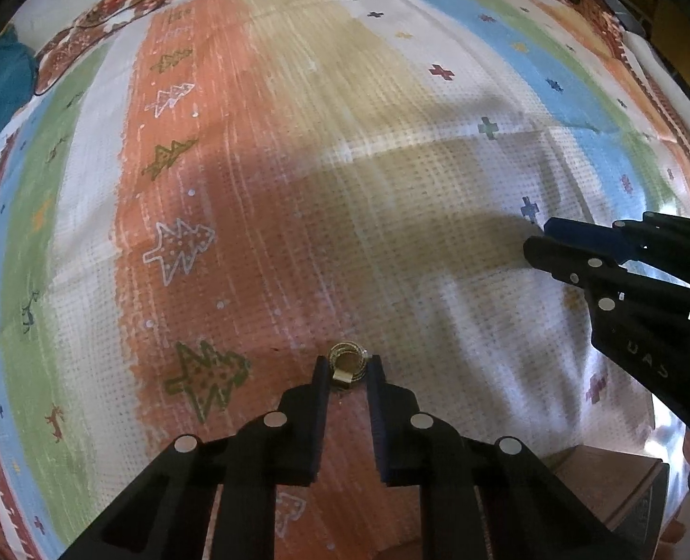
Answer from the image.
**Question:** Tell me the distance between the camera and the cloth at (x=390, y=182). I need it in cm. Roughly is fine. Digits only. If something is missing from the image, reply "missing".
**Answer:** 14

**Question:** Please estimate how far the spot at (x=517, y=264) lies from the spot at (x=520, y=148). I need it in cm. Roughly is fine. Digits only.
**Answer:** 8

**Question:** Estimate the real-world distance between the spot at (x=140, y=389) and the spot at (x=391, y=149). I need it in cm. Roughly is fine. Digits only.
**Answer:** 18

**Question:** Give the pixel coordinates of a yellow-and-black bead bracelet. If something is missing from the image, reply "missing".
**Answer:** missing

